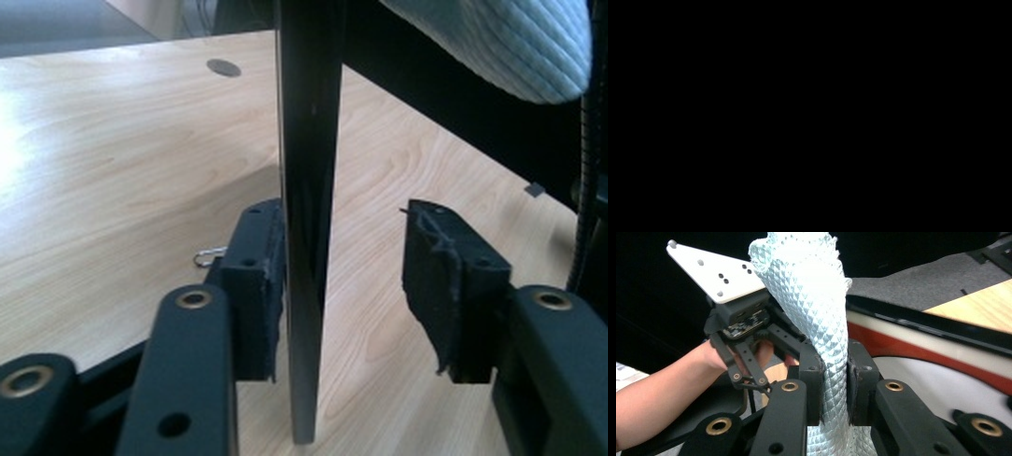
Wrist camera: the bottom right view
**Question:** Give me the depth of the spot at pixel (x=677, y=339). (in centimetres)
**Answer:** 115.8 centimetres

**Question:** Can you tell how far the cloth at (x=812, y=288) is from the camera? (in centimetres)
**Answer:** 7.7 centimetres

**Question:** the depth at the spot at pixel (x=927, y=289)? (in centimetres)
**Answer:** 122.4 centimetres

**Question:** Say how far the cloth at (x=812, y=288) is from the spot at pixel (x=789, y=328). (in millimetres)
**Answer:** 139 millimetres

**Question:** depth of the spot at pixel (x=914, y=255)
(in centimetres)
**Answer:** 109.5 centimetres

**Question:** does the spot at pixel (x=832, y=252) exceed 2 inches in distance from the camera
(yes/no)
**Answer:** yes

